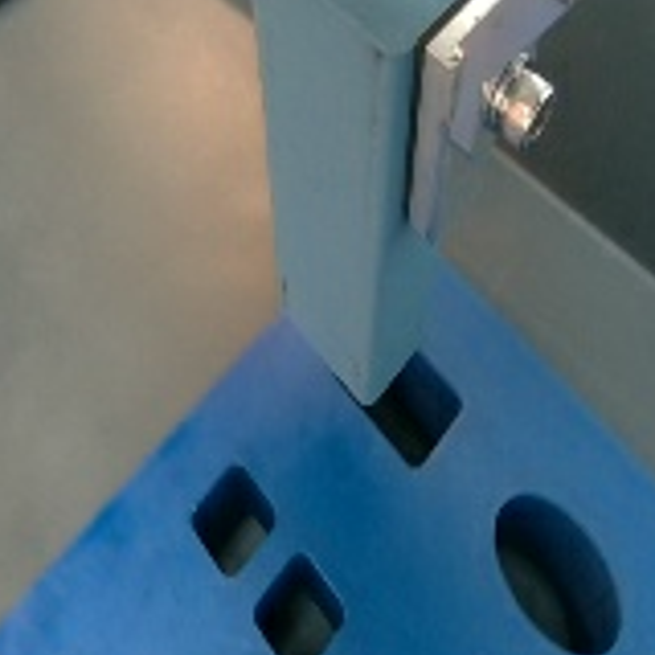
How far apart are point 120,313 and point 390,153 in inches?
8.49

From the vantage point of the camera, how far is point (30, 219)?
32.4cm

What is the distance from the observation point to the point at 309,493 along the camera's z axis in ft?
0.73

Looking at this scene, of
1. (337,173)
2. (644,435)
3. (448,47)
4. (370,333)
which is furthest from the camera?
(644,435)

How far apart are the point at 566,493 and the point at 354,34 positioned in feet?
0.53

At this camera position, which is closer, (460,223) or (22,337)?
(22,337)

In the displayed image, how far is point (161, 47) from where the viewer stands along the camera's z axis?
36.8 centimetres

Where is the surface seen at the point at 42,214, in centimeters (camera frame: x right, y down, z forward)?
(-14.6, -4.4, 32.4)

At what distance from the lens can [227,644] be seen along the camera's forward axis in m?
0.21

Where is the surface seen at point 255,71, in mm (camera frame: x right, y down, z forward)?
(-41, -111, 362)

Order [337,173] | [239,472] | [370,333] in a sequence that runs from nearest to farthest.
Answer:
[337,173], [370,333], [239,472]

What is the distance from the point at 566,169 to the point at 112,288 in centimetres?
23.0

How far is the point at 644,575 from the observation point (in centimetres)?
21.5

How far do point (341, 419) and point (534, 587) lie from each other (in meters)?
0.10

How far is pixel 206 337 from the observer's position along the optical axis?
30.0 cm

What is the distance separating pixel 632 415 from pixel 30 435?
0.27 metres

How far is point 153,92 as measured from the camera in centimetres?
35.5

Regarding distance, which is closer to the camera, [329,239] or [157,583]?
[329,239]

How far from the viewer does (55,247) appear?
31.7 cm

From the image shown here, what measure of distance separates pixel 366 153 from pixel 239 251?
0.20 metres

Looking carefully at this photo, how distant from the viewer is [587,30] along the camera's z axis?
28.0cm

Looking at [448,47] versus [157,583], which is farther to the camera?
[157,583]

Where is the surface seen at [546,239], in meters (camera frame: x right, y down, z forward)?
(0.111, -0.034, 0.322)
